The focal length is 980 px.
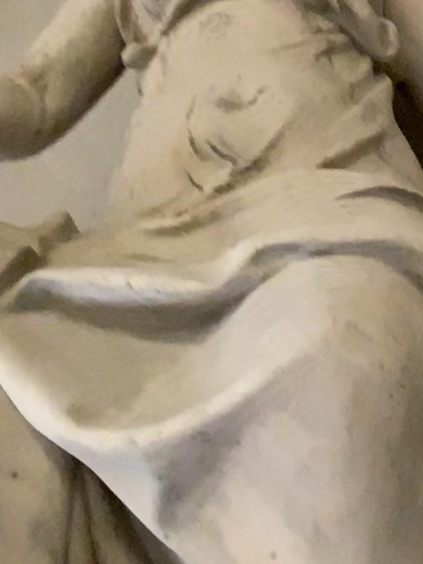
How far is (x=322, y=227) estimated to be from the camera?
1354mm

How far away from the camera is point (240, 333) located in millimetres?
1192

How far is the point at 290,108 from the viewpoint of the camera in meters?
1.90

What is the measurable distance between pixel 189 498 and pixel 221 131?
0.90 meters

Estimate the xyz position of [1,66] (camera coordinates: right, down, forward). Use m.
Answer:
(-0.62, -0.63, 2.94)

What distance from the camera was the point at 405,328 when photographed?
1.18 m

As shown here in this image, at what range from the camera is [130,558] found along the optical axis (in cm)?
130

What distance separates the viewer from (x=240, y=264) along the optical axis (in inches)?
50.2

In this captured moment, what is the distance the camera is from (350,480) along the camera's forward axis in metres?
1.10

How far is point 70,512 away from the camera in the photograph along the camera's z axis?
1305 millimetres

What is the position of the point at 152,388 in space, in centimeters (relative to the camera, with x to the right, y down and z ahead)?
(-7, 13, 125)

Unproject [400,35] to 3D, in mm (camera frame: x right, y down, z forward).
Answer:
(437, -572, 2234)

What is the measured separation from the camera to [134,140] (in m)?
2.06
